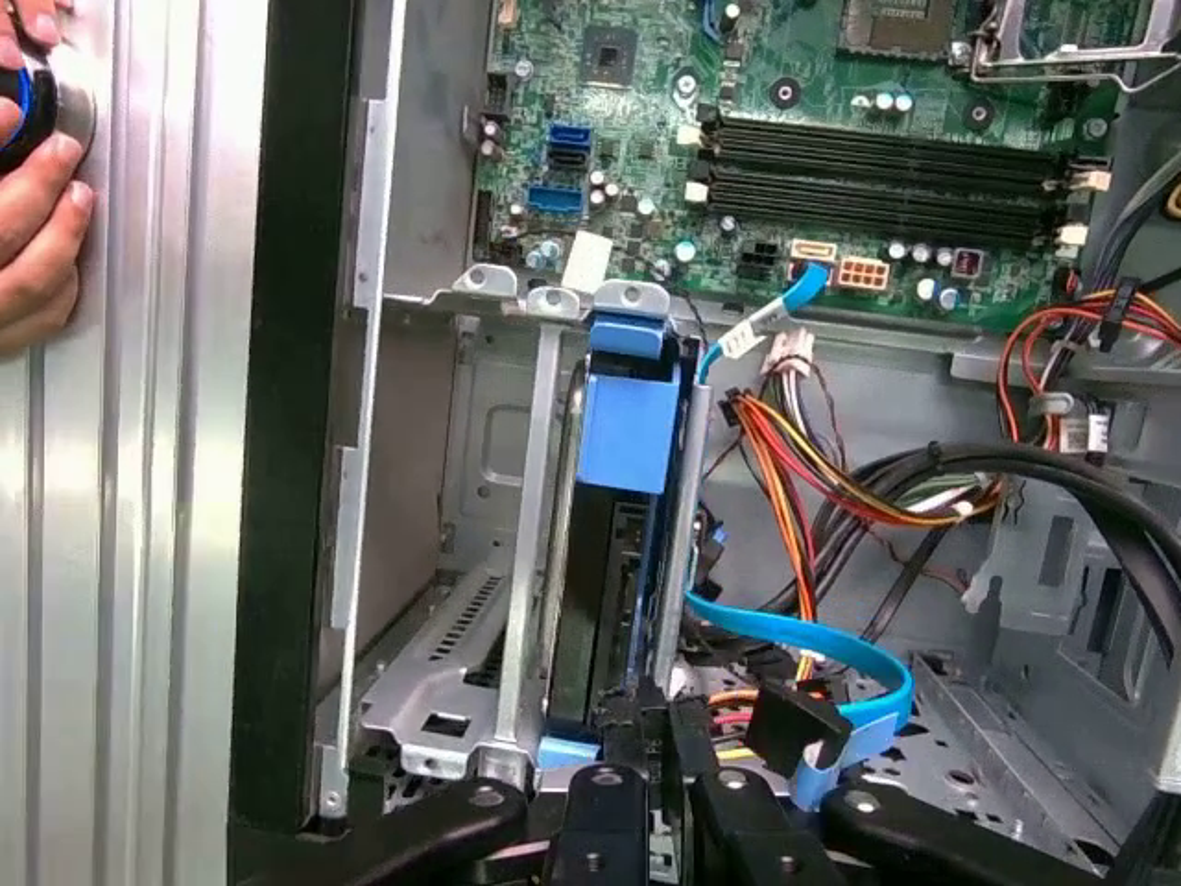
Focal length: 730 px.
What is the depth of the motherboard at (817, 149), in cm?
27.7
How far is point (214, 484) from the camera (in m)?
0.356
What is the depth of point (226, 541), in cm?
36.0
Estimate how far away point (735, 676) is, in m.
0.276
